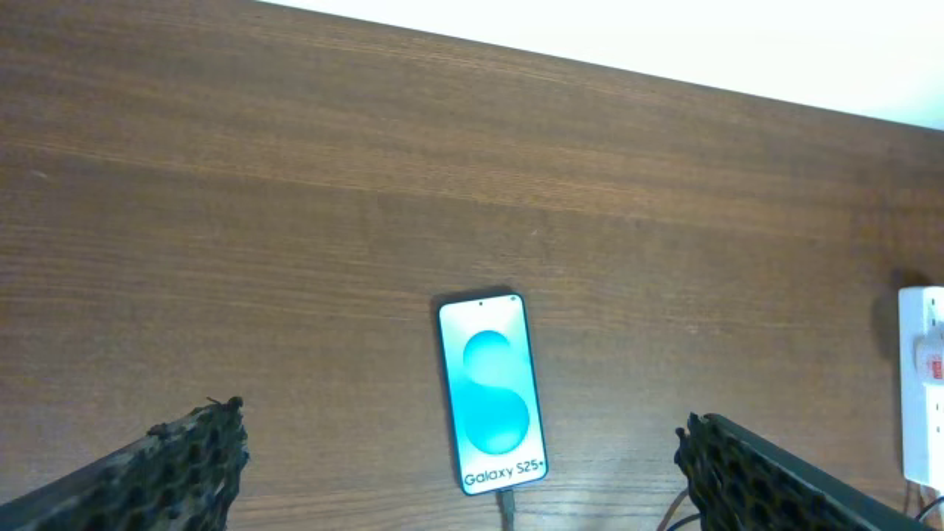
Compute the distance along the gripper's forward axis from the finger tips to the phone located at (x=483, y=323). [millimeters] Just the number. 266
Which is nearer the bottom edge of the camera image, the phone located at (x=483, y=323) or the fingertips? the fingertips
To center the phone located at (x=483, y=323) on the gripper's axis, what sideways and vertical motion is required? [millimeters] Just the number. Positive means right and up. (9, -146)
